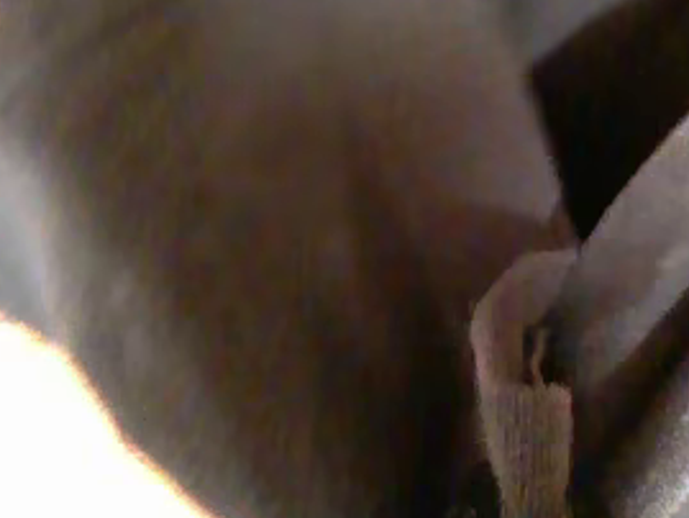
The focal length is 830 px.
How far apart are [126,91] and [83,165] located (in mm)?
14

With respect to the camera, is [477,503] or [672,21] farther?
[672,21]

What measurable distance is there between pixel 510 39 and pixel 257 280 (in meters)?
0.059

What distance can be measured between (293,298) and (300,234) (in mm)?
11

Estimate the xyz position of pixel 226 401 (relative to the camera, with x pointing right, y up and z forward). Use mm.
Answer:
(-18, -23, 145)

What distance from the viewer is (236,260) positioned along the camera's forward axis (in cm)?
14.5

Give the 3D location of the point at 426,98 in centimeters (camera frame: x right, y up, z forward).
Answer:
(1.4, 2.7, 13.8)

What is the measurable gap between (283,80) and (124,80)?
0.025m

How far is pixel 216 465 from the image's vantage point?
0.145 m

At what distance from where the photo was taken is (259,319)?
0.144 m

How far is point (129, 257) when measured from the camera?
14.9 cm

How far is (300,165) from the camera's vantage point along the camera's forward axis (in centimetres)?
14.2

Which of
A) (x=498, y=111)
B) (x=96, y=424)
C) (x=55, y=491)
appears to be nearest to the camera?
(x=498, y=111)

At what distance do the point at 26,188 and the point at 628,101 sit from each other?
4.12 inches

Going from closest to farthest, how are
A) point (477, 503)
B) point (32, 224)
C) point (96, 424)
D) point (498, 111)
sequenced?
point (477, 503)
point (498, 111)
point (32, 224)
point (96, 424)

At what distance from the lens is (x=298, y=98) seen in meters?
0.141

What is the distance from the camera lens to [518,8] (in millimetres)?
138

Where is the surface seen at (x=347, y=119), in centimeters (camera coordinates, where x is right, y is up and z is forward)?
(0.1, 2.3, 14.0)

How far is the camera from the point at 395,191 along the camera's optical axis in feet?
0.460

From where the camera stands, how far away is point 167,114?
0.144 m

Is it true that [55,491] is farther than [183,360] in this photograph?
Yes

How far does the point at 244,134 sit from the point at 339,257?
0.025 meters
